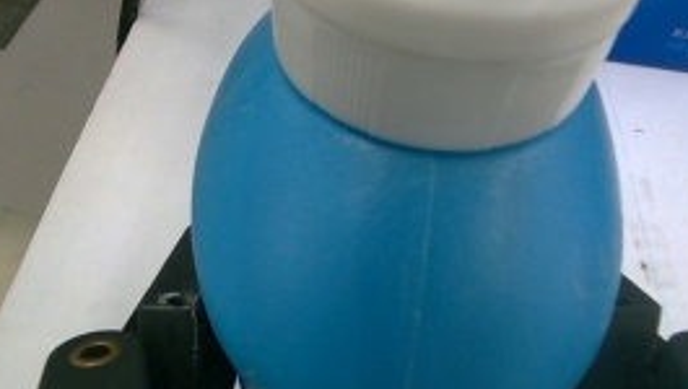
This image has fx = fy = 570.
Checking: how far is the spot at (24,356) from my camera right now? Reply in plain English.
Measured from the camera, the spot at (24,356) is 224mm away.
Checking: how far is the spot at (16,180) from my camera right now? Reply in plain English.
Measured from the camera, the spot at (16,180) is 1017mm away.
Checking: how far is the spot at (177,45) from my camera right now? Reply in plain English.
Measured from the camera, the spot at (177,45) is 342mm away.
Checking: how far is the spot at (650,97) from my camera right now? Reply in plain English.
Measured from the camera, the spot at (650,97) is 352mm away.
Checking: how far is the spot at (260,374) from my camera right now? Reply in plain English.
Measured from the camera, the spot at (260,374) is 63mm away.
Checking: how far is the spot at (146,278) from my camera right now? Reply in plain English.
Measured from the camera, the spot at (146,278) is 250mm away.
